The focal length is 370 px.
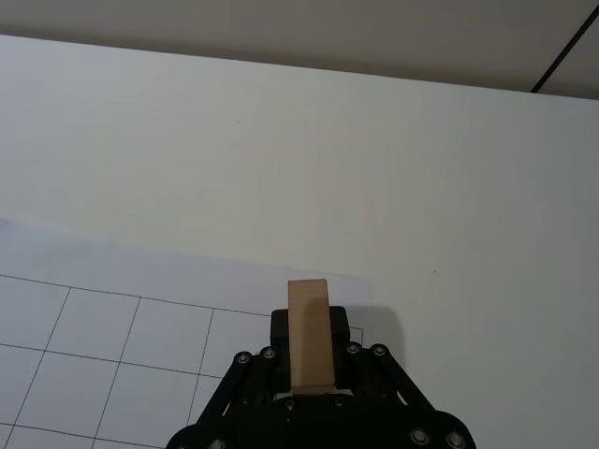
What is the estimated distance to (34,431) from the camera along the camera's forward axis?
0.168 m

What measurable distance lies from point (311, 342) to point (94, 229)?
0.463ft

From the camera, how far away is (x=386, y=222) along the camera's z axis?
21.9 cm

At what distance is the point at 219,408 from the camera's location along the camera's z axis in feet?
0.408

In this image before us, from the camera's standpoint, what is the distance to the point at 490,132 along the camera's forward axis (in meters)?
0.243

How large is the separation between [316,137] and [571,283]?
0.172m

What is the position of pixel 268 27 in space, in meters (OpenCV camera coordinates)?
(-0.020, -0.131, 0.244)

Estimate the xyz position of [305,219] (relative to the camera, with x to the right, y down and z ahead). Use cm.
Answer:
(0.4, -0.3, 21.7)

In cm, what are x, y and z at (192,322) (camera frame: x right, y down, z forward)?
(-5.5, 5.1, 19.2)

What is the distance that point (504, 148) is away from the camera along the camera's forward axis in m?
0.239

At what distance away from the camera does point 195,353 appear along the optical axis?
0.610 ft

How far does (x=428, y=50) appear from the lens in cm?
24.5

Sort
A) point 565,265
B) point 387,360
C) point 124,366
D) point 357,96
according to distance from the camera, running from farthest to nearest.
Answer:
point 357,96
point 565,265
point 124,366
point 387,360

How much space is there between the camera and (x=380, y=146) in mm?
236

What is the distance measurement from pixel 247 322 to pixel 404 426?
0.339ft

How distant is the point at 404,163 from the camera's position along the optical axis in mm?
233

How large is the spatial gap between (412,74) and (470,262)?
14.1 centimetres

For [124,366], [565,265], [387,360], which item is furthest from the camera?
[565,265]

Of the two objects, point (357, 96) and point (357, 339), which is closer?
point (357, 339)

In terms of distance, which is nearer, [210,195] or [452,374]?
[452,374]

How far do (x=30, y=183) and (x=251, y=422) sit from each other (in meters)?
0.200

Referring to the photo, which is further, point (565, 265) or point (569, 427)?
point (565, 265)

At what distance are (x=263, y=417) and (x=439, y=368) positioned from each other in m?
0.115
